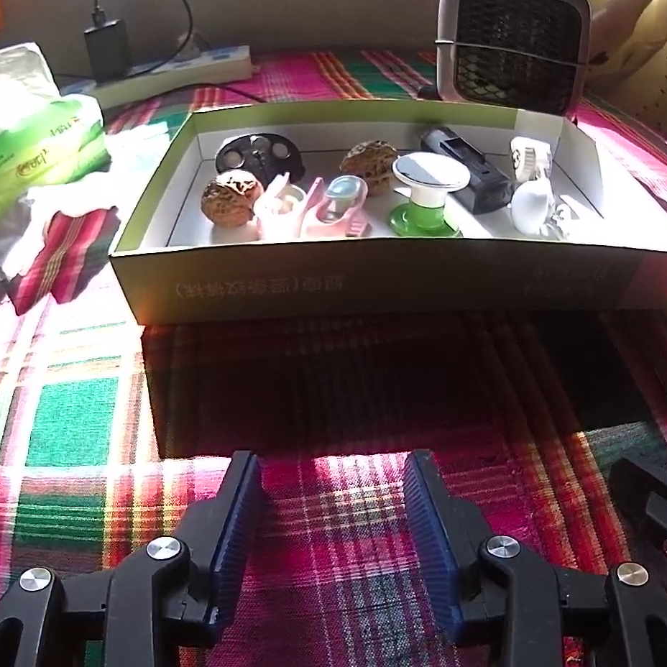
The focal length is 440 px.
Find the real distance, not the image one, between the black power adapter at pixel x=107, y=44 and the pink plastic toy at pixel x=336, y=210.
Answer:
38.5 cm
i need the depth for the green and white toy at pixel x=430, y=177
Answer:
Maybe 17.1 cm.
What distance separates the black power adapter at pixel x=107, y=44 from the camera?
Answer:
33.7 cm from the camera.
